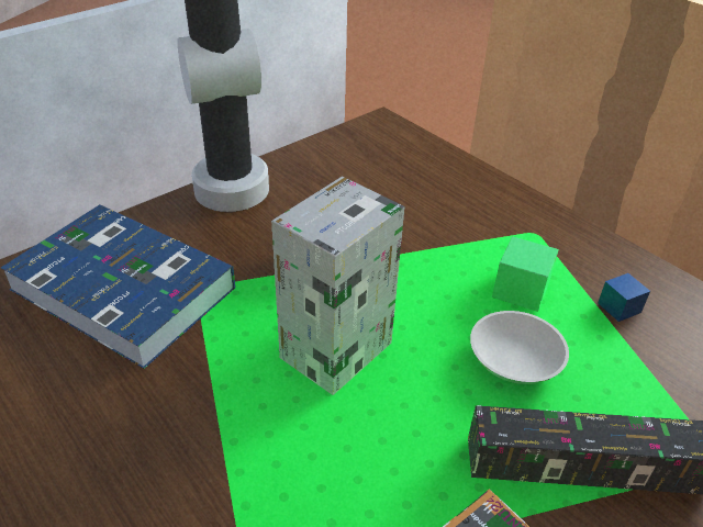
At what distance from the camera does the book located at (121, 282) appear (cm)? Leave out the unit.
67.4

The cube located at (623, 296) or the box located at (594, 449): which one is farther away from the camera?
cube

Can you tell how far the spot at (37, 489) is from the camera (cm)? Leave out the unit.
53.3

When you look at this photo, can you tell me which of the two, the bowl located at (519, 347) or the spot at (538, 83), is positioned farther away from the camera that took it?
spot at (538, 83)

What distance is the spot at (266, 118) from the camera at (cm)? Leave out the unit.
103.2

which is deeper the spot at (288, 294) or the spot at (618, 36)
spot at (618, 36)

